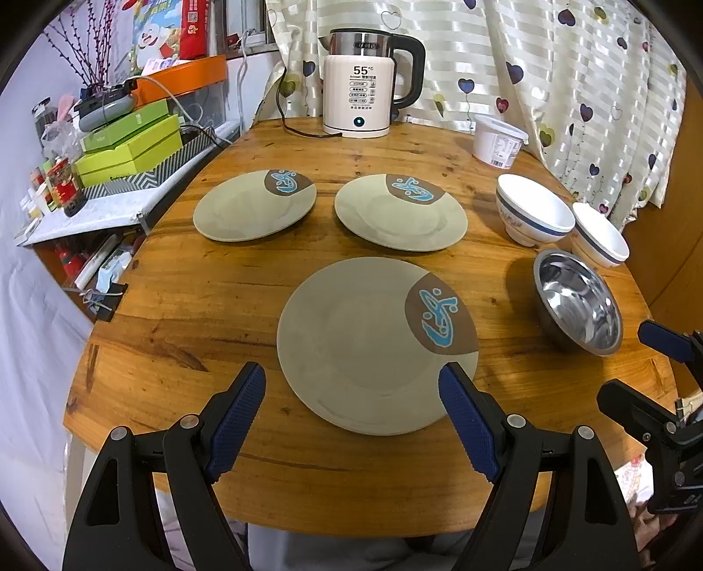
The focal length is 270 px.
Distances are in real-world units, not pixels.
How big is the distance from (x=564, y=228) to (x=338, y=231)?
25.6 centimetres

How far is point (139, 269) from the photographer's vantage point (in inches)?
9.62

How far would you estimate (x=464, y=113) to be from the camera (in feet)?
1.899

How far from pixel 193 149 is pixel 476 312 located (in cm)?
58.5

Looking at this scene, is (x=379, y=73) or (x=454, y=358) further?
(x=379, y=73)

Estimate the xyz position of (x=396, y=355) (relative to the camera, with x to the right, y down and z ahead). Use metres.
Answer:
(0.035, 0.045, 0.193)

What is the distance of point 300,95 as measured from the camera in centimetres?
56.9

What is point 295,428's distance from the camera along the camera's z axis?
161mm

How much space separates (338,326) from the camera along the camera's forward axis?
0.206m

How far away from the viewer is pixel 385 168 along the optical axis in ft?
1.270

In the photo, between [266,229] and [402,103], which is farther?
[402,103]

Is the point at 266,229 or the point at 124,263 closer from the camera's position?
the point at 266,229

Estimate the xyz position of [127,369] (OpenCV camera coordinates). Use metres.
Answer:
(-0.197, 0.067, 0.173)

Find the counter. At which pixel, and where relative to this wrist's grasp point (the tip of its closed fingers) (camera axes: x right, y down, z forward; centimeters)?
[198,299], offset (-14.0, -3.0, 9.2)

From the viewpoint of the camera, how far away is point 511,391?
17.7cm

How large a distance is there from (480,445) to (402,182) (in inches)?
12.77

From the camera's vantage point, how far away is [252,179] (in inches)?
12.89

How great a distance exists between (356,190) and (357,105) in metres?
0.262
